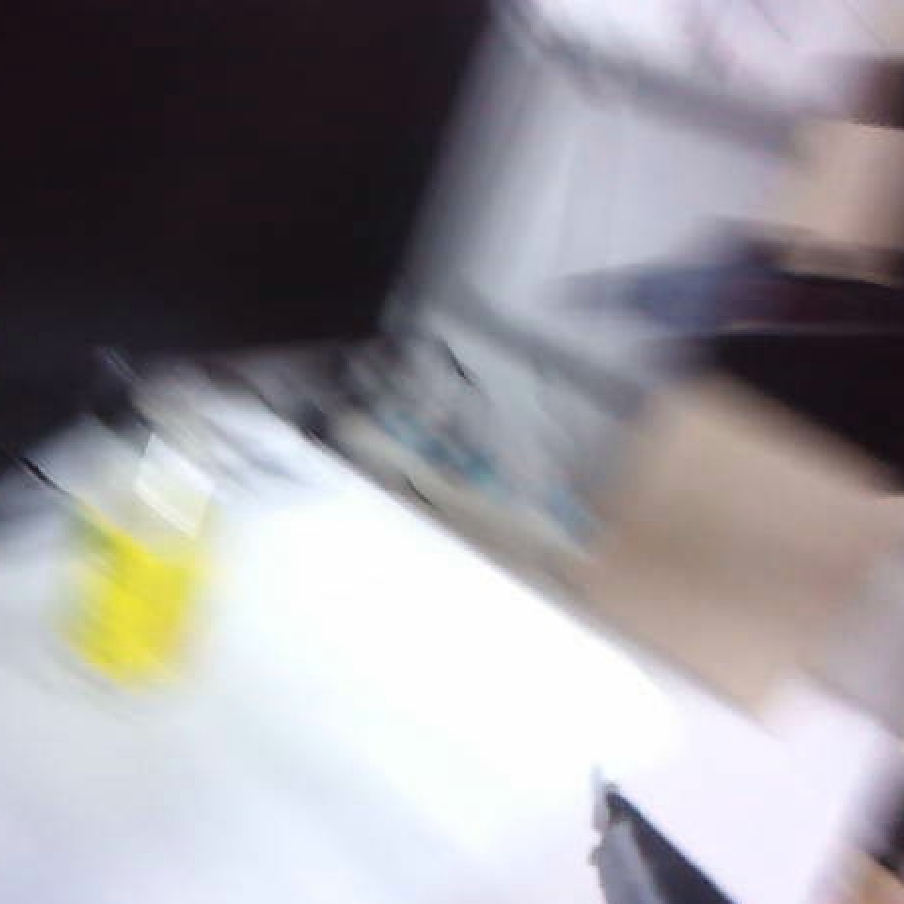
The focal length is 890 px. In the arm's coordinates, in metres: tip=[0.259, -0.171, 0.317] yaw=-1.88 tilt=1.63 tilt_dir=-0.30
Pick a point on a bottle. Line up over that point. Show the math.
Bottle: at (139, 595)
Going straight down, the gripper lands: below the image
Error right in the image: about -0.041 m
Error up in the image: about 0.275 m
Image right, in the arm's axes = (cos(yaw), sin(yaw)) = (cos(-1.88), sin(-1.88)) = (-0.304, -0.953)
Image up, in the arm's axes = (-sin(yaw), cos(yaw)) = (0.953, -0.304)
Move = error right * image right + error up * image up = -0.041 * (-0.304, -0.953) + 0.275 * (0.953, -0.304) = (0.275, -0.045) m
New position = tip + move = (0.259, -0.171) + (0.275, -0.045) = (0.534, -0.216) m
Length of the move = sqrt(0.275^2 + (-0.045)^2) = 0.279 m
Lined up to begin with (within 0.02 m)? 0.279 >= 0.02, so no
